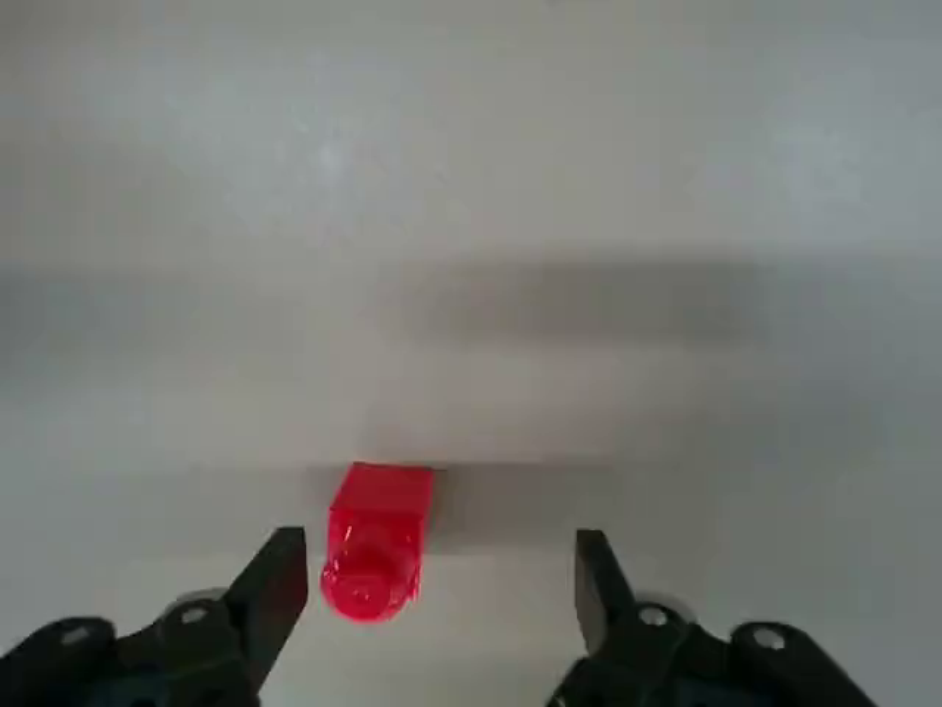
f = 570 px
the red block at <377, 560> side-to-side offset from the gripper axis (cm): left: 2.0
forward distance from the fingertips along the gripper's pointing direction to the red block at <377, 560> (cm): 1.1
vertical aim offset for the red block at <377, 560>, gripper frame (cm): down: 0.9
